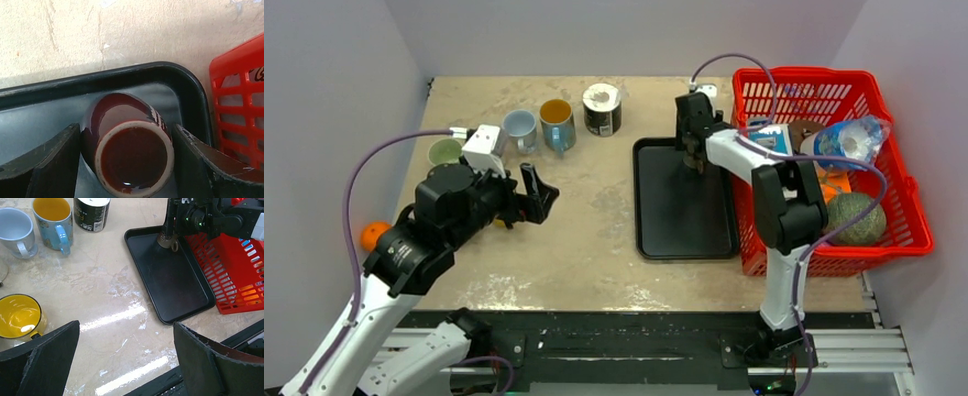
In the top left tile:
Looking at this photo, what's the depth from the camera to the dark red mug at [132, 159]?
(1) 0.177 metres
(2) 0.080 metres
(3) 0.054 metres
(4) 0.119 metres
4
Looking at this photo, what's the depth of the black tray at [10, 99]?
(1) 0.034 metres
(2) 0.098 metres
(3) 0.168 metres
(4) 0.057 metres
3
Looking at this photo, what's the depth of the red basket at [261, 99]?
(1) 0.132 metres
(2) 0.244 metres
1
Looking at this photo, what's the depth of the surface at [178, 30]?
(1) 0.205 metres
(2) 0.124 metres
1
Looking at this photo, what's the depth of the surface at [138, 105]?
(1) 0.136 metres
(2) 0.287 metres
1
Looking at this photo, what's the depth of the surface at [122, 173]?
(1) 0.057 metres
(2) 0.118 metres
2
